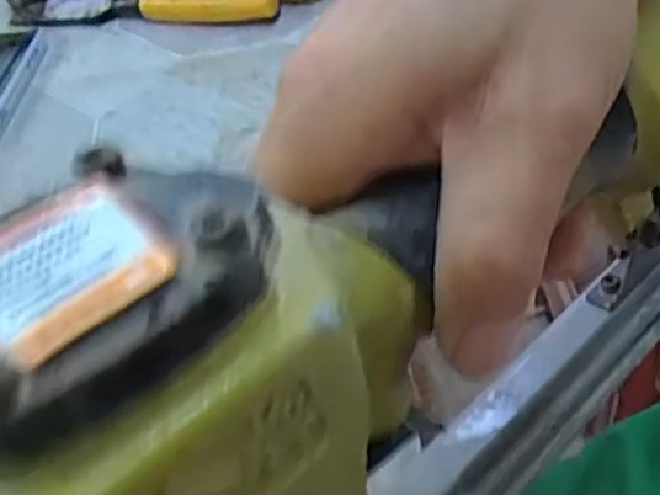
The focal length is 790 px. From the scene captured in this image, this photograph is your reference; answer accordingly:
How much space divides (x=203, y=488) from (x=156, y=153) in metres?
0.482

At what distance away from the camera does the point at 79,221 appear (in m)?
0.134

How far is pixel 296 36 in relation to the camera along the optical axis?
65.9 centimetres

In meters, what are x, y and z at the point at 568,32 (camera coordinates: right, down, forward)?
(0.047, -0.042, 0.150)

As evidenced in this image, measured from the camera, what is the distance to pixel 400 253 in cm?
16.0

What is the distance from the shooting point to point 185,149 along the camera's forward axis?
57.7cm

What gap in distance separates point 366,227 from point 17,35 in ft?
2.024

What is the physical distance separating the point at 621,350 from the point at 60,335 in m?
0.197

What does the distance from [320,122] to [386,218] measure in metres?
0.024

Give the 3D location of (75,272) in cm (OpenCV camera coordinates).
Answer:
(-3.5, 0.4, 12.2)

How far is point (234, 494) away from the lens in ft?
0.414

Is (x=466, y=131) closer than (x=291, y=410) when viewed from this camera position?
No

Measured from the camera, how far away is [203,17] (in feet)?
2.207

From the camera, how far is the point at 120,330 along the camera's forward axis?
11.3 centimetres

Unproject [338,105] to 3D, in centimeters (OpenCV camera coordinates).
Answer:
(0.2, -2.6, 15.2)

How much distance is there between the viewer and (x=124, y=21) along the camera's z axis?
0.707m

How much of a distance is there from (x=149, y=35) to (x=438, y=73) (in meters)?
0.582

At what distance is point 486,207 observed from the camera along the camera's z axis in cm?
15.4

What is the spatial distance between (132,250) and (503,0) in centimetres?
8.2

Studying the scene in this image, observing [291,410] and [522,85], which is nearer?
[291,410]
